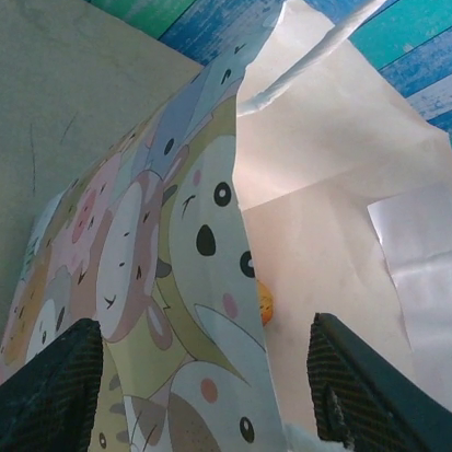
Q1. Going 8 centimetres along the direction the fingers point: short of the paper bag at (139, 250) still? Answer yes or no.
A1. No.

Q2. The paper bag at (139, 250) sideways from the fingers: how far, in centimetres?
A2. 1.9 left

